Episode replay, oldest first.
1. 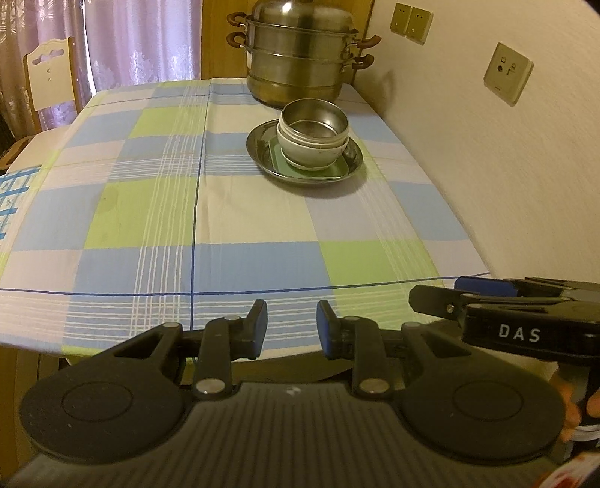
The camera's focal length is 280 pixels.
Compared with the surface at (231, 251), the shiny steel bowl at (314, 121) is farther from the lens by 4.5 inches.
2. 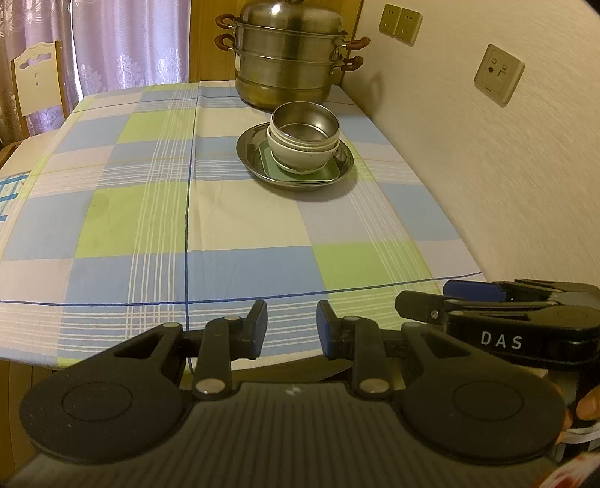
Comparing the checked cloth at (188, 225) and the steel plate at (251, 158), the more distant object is the steel plate.
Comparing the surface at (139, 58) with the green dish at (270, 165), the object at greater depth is the surface at (139, 58).
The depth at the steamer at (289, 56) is 20.6 inches.
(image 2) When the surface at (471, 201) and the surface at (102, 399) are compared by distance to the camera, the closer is the surface at (102, 399).
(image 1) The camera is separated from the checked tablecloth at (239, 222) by 15.7 inches.
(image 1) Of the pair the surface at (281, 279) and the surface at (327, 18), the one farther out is the surface at (327, 18).
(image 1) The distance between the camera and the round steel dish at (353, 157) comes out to 19.7 inches.
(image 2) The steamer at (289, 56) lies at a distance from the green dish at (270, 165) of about 10.7 inches.
